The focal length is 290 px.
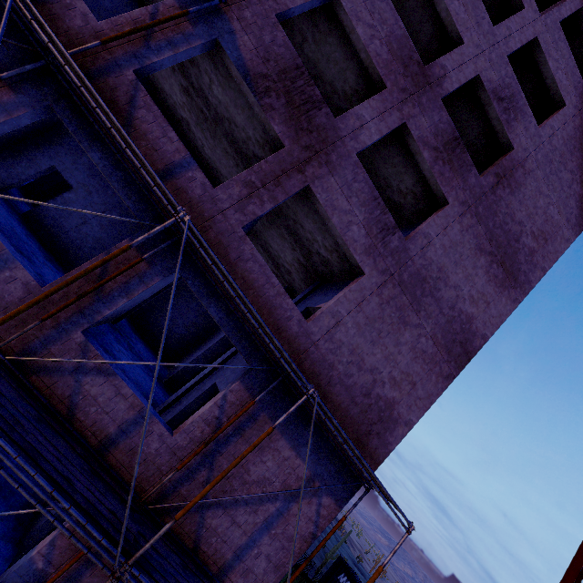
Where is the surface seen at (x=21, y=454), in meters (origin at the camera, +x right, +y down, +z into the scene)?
(-3.94, 2.37, 4.25)

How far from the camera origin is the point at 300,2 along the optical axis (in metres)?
7.78

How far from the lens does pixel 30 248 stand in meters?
10.2

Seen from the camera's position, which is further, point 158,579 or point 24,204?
point 24,204

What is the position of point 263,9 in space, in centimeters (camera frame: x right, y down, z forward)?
(-71, -717, 741)

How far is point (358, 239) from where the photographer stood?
8.16m

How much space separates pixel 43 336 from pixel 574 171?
722 inches

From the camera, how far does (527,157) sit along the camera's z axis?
10852 mm

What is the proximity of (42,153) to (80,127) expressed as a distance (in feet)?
30.1

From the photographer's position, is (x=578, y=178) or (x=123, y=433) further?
(x=578, y=178)

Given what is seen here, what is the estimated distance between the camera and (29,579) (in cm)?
543

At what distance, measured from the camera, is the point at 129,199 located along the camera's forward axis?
6.22 m

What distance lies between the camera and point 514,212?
10.5m

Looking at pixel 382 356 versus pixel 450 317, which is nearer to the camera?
pixel 382 356

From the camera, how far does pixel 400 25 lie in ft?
29.3

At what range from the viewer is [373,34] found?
8.57 meters

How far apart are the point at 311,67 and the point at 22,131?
38.3 ft

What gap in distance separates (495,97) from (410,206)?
452cm

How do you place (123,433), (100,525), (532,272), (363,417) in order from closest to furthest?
(100,525) < (123,433) < (363,417) < (532,272)

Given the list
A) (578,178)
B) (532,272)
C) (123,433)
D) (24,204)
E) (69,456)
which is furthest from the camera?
(24,204)

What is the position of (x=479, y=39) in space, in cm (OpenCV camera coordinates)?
(655, -877, 1015)

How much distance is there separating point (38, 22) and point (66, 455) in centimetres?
722

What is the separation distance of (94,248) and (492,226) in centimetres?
1585
